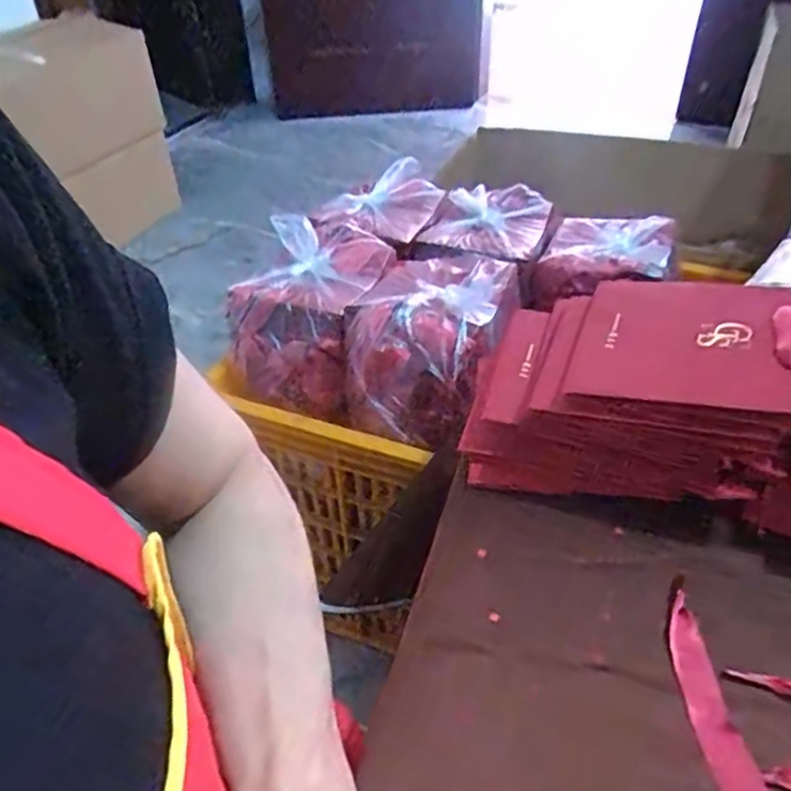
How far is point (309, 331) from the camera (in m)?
0.69
